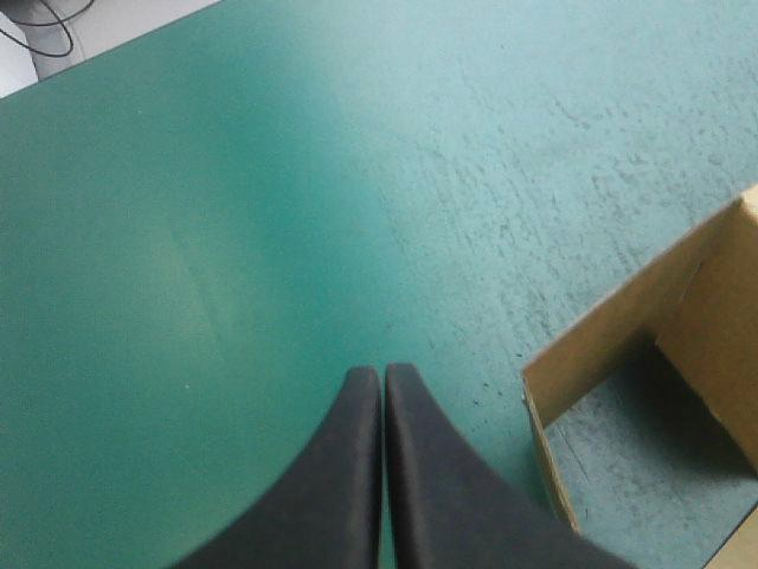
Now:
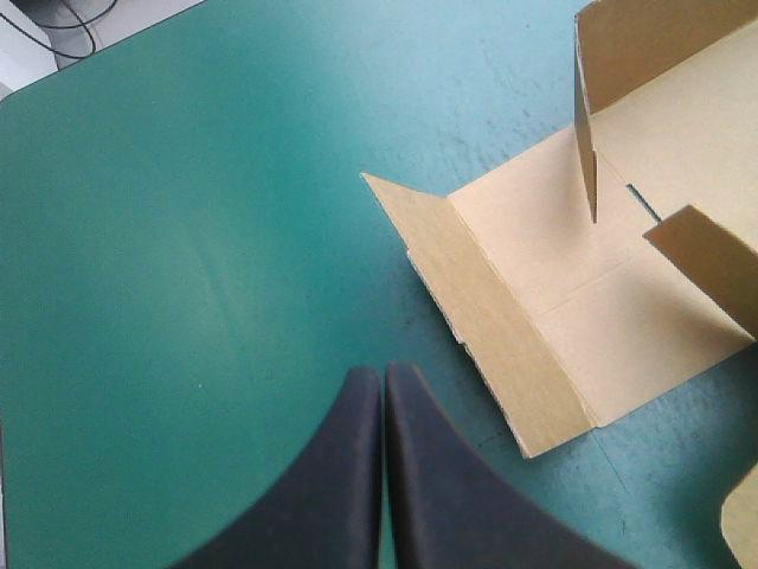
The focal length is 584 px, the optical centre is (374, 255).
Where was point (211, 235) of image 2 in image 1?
[196, 240]
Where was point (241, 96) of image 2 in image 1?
[226, 106]
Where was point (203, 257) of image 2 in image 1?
[188, 262]
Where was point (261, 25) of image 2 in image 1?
[246, 37]
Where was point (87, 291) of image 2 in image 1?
[70, 294]
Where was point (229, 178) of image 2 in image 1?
[214, 185]
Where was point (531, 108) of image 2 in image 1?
[505, 125]
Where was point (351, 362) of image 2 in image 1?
[334, 364]
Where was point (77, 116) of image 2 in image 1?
[60, 121]
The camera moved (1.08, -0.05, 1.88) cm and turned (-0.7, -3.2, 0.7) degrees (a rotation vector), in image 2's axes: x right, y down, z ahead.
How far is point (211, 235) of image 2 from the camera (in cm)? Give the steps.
Same point in image 1: (196, 240)
Lens distortion: small
With the camera's turn undone = (196, 240) rotated by (0.7, 3.2, -0.7) degrees = (231, 235)
Disparity in x = 231 - 211 = 20 px
Pixels from centre = 231 - 374 = -143 px
Depth = (focal length * move right - pixels from centre * move ahead) / disparity = (584 * 1.08 - (-143) * 1.88) / 20 = (630.72 - (-268.84)) / 20 = 899.56 / 20 = 45.0 cm
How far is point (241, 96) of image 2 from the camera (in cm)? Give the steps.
Same point in image 1: (226, 106)
Lens distortion: small
With the camera's turn undone = (226, 106) rotated by (0.7, 3.2, -0.7) degrees = (258, 102)
Disparity in x = 258 - 241 = 17 px
Pixels from centre = 258 - 374 = -116 px
Depth = (focal length * move right - pixels from centre * move ahead) / disparity = (584 * 1.08 - (-116) * 1.88) / 17 = (630.72 - (-218.08)) / 17 = 848.8 / 17 = 49.9 cm
